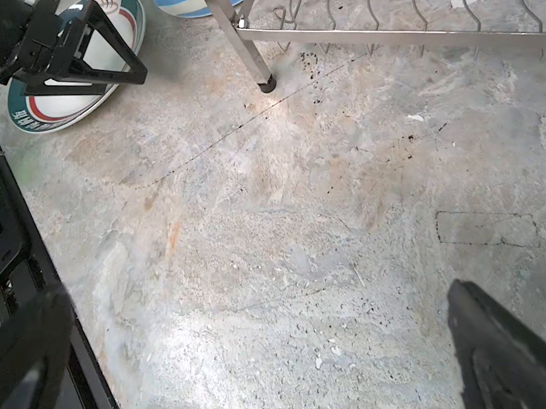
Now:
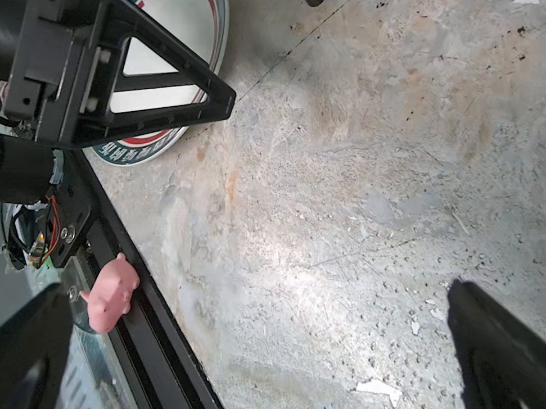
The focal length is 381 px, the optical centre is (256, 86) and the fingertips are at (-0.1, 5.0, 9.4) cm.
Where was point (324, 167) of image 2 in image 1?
[258, 224]
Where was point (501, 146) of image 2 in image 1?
[391, 220]
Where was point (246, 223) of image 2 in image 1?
[183, 270]
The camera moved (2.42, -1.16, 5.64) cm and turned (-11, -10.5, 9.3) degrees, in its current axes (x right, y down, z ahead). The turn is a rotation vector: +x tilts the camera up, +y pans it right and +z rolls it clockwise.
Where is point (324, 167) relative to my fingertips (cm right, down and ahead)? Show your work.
Same point in image 1: (258, 224)
Lens distortion: small, but non-square pixels can throw off triangulation
Depth by eye ~ 24.3 cm
Right of the camera ~ 4.3 cm
Down from the camera ~ 4.8 cm
Offset = (right, down, depth) - fingertips = (4.3, 4.8, 24.3) - (-0.1, 5.0, 9.4) = (4.4, -0.2, 14.9) cm
Is that point where the fingertips would close? no
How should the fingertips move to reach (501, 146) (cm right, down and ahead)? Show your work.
Same point in image 1: (391, 220)
Lens distortion: small, but non-square pixels can throw off triangulation
Depth by eye ~ 19.1 cm
Right of the camera ~ 12.2 cm
Down from the camera ~ 2.8 cm
Offset = (right, down, depth) - fingertips = (12.2, 2.8, 19.1) - (-0.1, 5.0, 9.4) = (12.3, -2.2, 9.7) cm
Is that point where the fingertips would close? no
